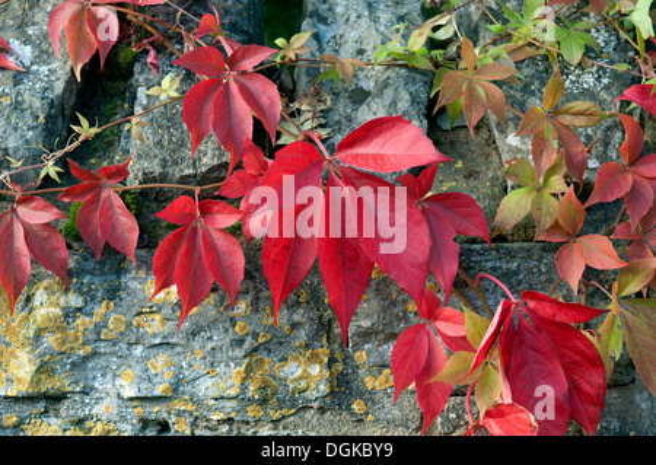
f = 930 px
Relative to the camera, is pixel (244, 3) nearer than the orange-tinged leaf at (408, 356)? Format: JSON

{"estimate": false}

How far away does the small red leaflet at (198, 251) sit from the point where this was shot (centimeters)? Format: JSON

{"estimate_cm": 55.7}

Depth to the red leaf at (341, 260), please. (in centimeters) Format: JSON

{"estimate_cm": 50.2}

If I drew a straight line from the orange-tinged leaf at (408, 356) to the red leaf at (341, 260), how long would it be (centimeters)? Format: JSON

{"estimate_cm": 9.9}

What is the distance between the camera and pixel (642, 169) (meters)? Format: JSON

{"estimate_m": 0.581}

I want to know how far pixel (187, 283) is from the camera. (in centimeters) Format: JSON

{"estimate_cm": 55.4}

